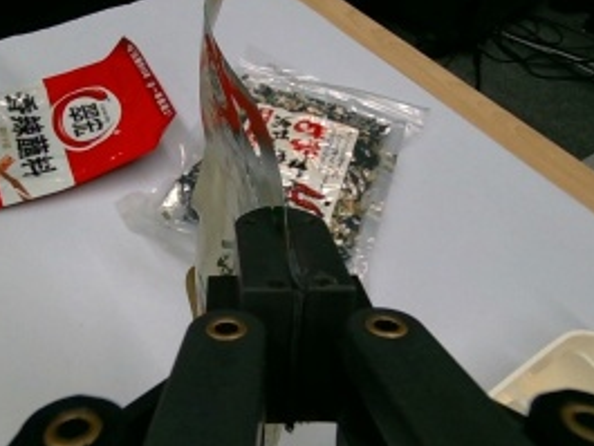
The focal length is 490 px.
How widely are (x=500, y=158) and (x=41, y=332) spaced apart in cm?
41.8

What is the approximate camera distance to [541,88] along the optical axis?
1.748 m

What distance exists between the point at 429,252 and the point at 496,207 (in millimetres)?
84

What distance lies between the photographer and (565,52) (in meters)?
1.877

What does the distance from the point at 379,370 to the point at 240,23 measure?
564 millimetres

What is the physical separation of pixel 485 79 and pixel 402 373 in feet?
6.088

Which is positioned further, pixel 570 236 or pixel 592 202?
pixel 592 202

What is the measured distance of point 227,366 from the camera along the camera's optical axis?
6.3cm

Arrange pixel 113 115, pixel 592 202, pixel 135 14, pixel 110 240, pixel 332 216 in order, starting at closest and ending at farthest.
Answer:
1. pixel 110 240
2. pixel 332 216
3. pixel 113 115
4. pixel 592 202
5. pixel 135 14

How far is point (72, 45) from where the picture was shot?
0.499 metres

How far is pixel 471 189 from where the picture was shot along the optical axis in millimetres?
446

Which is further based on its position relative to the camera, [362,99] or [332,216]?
[362,99]

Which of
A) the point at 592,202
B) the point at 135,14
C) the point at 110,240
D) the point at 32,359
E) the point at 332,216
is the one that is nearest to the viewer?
the point at 32,359

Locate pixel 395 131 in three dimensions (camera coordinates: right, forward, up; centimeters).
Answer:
(8.9, 46.1, 8.5)

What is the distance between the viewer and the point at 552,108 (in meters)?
1.686

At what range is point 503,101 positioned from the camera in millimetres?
1675

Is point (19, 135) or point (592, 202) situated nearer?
point (19, 135)

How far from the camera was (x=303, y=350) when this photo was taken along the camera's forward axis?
0.266 ft

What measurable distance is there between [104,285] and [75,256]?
3.5 cm

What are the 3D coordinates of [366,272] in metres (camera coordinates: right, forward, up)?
(0.051, 0.379, -0.037)

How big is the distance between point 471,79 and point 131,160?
157.7 cm

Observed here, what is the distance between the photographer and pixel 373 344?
7.0 cm

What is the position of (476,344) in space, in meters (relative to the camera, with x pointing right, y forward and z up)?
(0.123, 0.357, -0.084)
